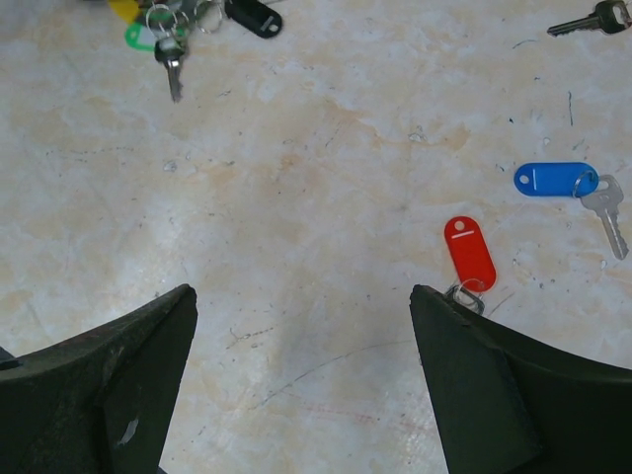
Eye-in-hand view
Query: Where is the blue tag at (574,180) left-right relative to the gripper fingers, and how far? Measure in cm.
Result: 16.4 cm right
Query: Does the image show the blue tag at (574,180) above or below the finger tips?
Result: Above
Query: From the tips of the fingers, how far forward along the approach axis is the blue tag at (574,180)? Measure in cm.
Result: 10.0 cm
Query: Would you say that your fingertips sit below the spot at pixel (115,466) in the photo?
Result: No
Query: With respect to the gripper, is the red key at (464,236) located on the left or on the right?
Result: Right
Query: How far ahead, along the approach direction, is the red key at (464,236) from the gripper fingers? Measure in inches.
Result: 3.0 in
